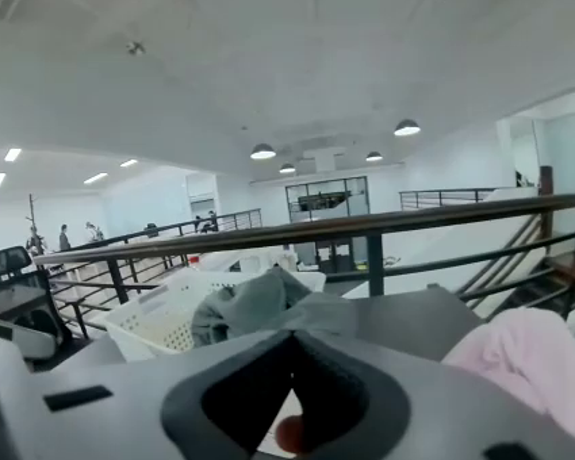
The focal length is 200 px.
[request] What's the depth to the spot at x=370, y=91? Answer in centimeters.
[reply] Around 360.6cm
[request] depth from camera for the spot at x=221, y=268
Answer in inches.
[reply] Around 185.2in
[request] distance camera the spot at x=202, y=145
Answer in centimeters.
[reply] Around 397.5cm
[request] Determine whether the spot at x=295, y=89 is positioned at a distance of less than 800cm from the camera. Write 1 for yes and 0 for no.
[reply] 1
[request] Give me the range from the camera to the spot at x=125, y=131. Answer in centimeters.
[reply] Around 230.5cm
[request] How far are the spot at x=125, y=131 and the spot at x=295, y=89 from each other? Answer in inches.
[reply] Around 122.2in
